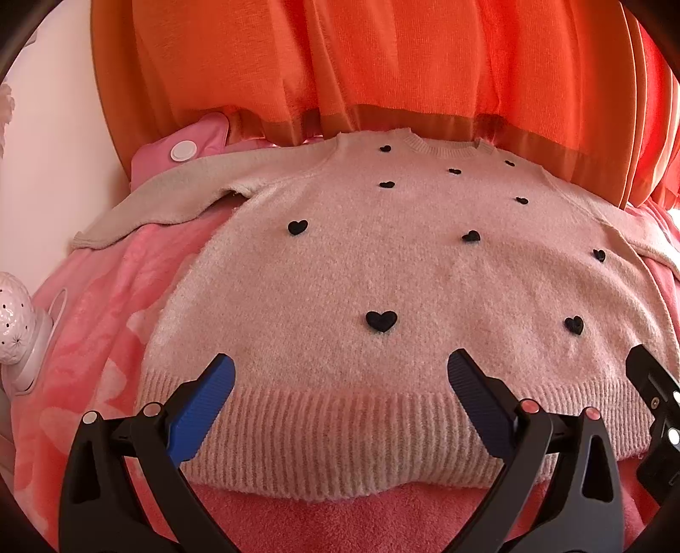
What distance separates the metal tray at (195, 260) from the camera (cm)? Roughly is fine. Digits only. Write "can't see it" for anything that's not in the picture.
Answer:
can't see it
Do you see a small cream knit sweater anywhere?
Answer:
yes
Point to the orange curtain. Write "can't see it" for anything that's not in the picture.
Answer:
(383, 64)
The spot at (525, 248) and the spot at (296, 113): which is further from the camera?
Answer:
spot at (296, 113)
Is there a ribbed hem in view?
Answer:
yes
